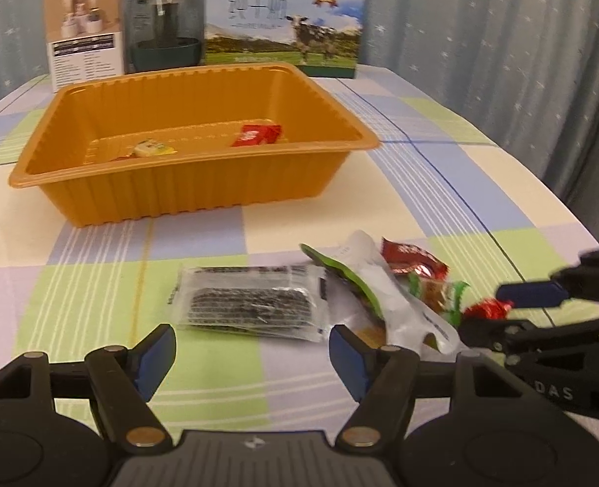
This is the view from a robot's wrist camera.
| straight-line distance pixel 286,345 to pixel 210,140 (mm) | 252 |
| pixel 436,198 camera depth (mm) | 339 |
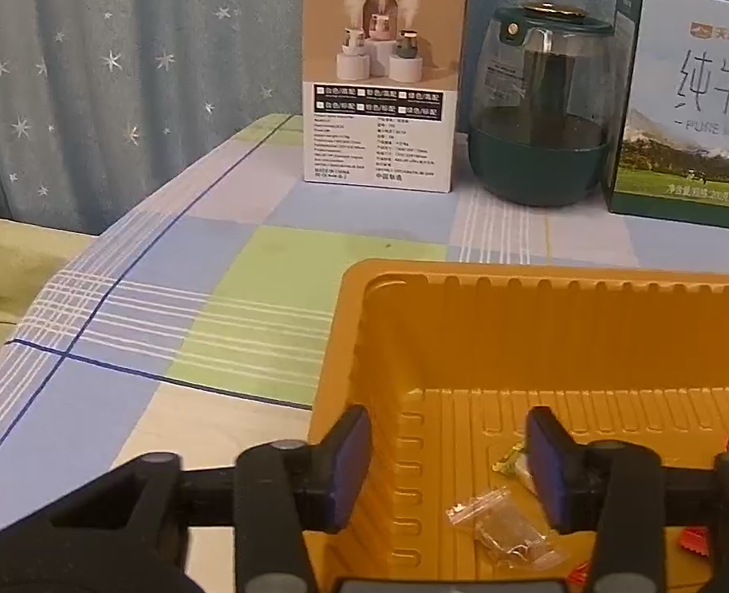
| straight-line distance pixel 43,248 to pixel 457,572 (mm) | 801 |
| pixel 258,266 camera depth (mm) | 416 |
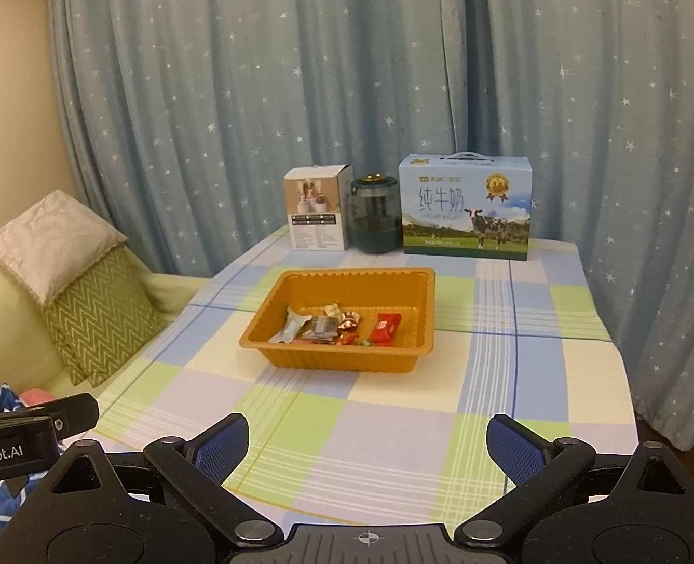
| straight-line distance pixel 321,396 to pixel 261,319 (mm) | 157 |
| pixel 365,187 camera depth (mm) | 817 |
